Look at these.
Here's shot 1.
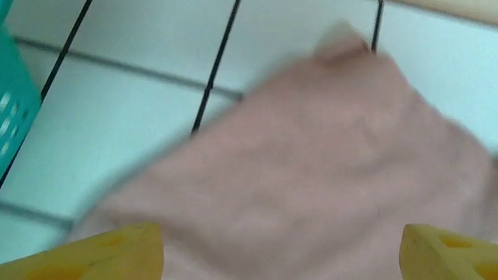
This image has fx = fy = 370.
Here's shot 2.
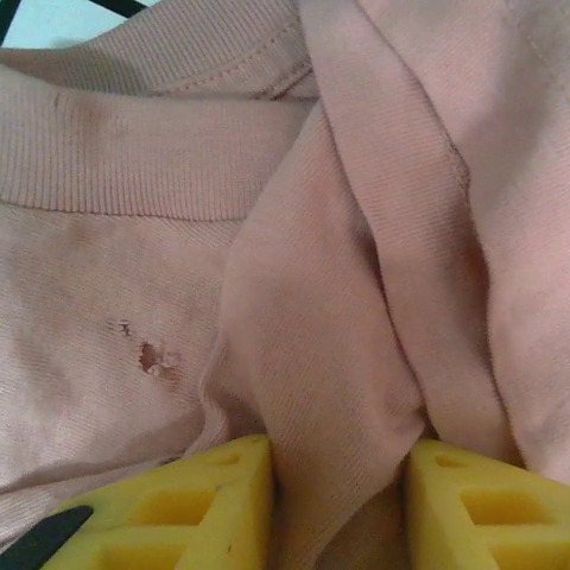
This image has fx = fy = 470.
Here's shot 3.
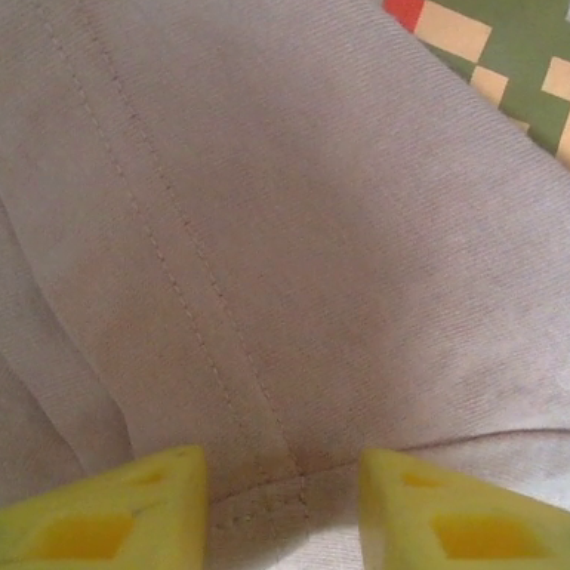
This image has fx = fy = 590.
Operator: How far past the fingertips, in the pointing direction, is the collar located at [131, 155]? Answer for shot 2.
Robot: Estimated 27mm.
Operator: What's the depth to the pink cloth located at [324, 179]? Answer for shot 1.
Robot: Roughly 224mm.
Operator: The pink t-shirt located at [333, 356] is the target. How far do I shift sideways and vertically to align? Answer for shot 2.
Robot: Needs 1mm left and 22mm up to point at the pink t-shirt located at [333, 356].
